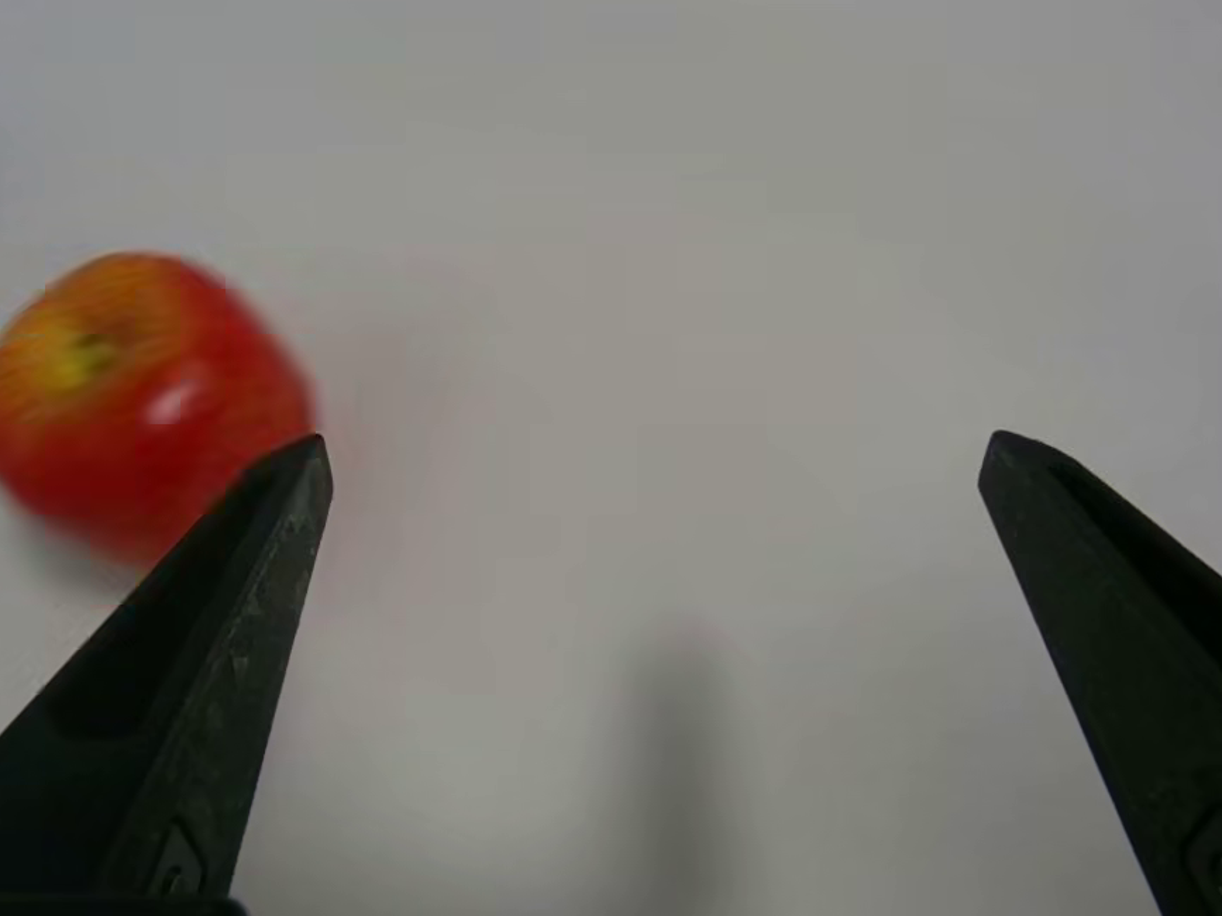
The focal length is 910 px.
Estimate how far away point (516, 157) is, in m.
0.31
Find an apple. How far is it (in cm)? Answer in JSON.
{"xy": [128, 382], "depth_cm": 22.3}
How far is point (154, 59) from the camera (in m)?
0.37
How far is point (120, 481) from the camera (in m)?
0.23
